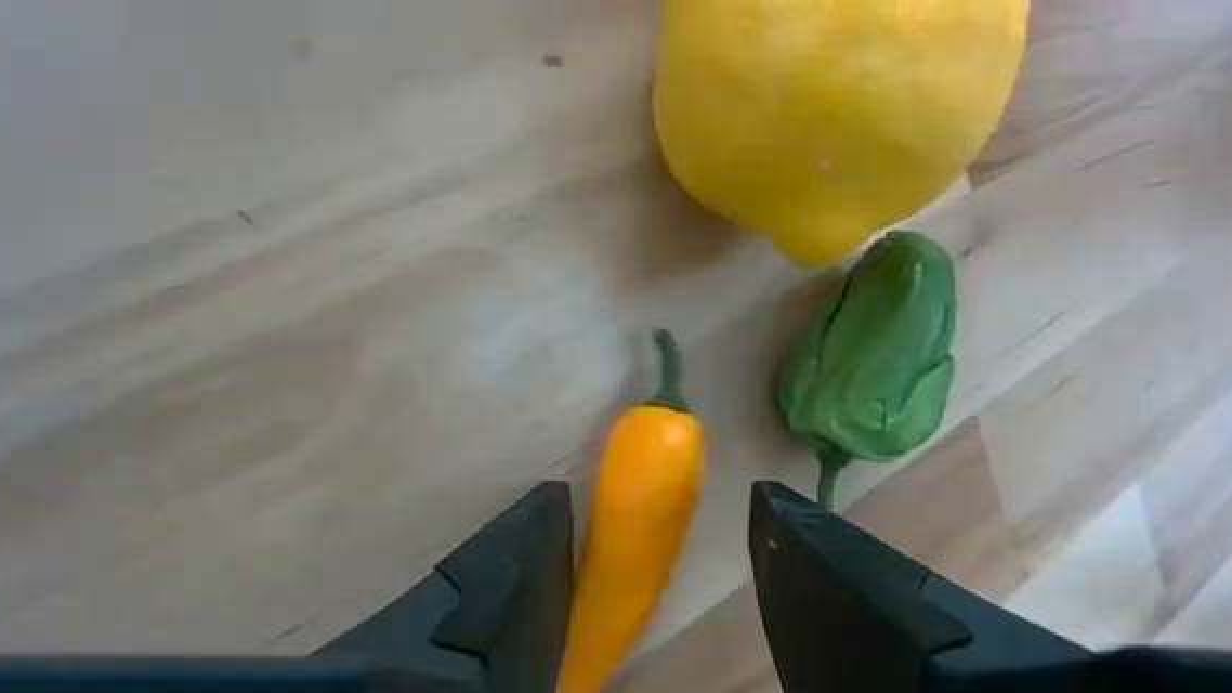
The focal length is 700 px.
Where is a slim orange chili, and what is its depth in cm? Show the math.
Pixel: (626, 544)
Edge pixels: (609, 675), (676, 342)
Size in pixels = √((676 - 609)² + (675 - 342)²) = 340 px
Physical size ≈ 5.4 cm
Depth = focal length · physical size / size in pixels = 700 · 5.4 / 340 = 11.1 cm
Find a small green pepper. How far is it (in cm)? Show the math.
Pixel: (875, 358)
Edge pixels: (818, 452), (953, 266)
Size in pixels = √((953 - 818)² + (452 - 266)²) = 230 px
Physical size ≈ 4.0 cm
Depth = focal length · physical size / size in pixels = 700 · 4.0 / 230 = 12.2 cm
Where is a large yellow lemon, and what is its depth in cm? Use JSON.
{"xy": [839, 98], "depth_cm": 8.1}
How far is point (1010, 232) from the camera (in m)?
0.155
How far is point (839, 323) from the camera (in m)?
0.121
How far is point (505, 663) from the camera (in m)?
0.062
